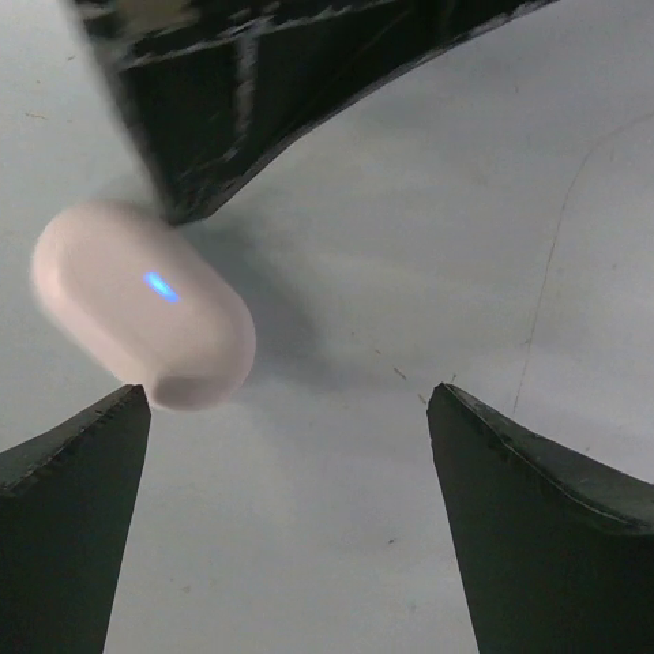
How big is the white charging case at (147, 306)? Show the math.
True size ≈ 6.7 cm
Edge pixels: (50, 221), (239, 386)
Size in pixels = √((239 - 50)² + (386 - 221)²) = 251 px
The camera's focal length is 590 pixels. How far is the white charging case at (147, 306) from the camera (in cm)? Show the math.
Depth = focal length × true size / size in pixels = 590 × 6.7 / 251 = 15.7 cm
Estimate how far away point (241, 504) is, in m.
0.181
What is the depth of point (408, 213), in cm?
18.1
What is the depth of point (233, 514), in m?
0.181
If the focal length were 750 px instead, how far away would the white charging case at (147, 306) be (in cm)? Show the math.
Depth = focal length × true size / size in pixels = 750 × 6.7 / 251 = 20.0 cm
